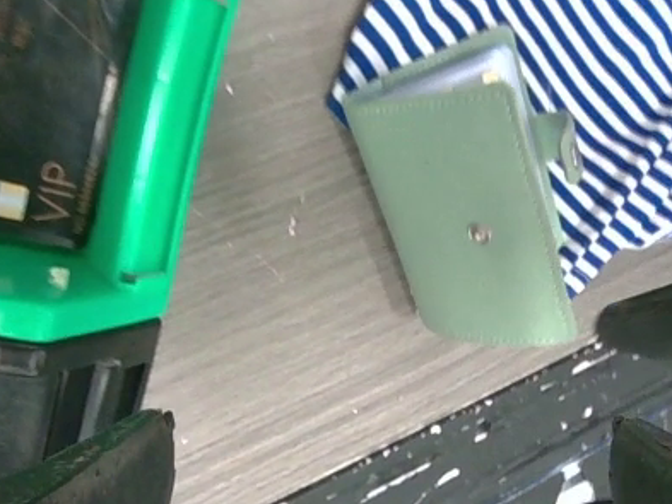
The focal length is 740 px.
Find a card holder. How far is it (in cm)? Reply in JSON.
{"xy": [459, 149], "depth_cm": 26.1}
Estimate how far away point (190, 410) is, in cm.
30.1
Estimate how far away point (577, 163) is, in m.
0.334
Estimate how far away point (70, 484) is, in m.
0.103
